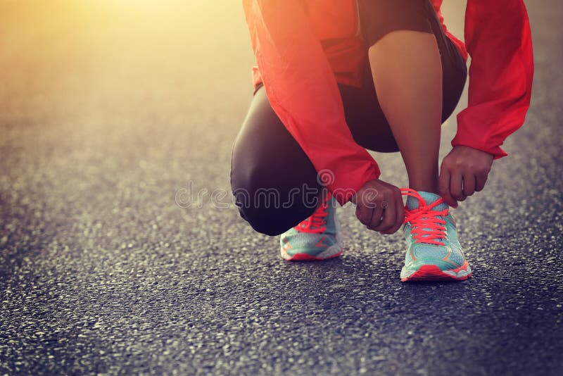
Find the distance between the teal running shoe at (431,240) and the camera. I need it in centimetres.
145.7 centimetres
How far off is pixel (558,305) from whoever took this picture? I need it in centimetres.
136.7 centimetres
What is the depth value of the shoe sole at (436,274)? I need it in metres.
1.448 metres
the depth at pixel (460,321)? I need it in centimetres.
134.5 centimetres
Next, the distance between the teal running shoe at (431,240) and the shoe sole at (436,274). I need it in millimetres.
47 millimetres
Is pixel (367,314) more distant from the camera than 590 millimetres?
Yep
